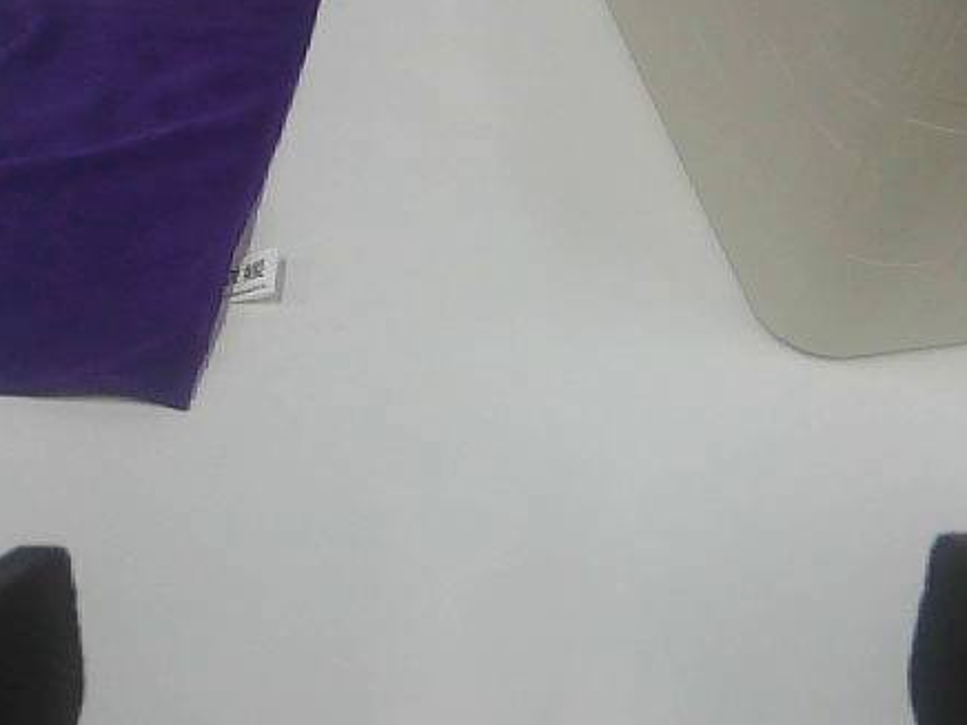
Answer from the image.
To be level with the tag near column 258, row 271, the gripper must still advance 31.8 cm.
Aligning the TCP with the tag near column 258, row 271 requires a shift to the left.
